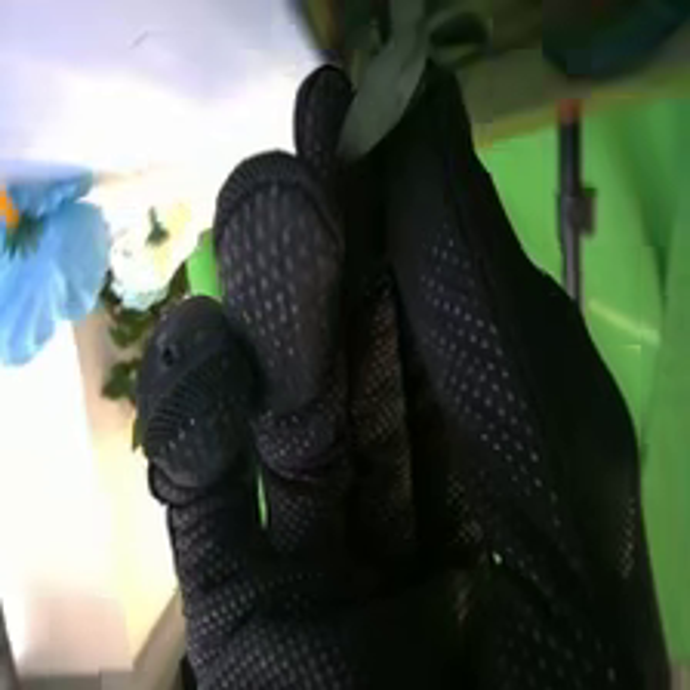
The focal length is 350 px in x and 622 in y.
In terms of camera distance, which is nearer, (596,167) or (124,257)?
(124,257)

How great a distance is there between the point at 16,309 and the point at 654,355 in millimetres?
1586

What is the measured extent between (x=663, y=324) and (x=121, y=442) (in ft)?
10.546

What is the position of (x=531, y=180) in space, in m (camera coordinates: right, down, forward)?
(0.612, -0.306, 1.157)

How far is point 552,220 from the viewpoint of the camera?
116.6 centimetres

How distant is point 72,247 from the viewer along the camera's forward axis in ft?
0.390

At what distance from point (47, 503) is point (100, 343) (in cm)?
88.9

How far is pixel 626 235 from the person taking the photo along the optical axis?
1149mm

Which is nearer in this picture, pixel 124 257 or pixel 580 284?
pixel 124 257

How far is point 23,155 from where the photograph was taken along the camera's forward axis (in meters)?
0.100

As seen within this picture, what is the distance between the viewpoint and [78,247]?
0.120 meters

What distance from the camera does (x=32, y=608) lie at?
2.852 m

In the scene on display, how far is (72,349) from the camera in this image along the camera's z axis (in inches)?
96.44

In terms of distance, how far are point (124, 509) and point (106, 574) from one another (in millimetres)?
319

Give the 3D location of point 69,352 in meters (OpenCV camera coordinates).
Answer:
(-1.985, 0.040, 2.452)

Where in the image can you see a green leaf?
[389,84]

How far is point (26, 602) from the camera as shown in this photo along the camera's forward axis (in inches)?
112.43
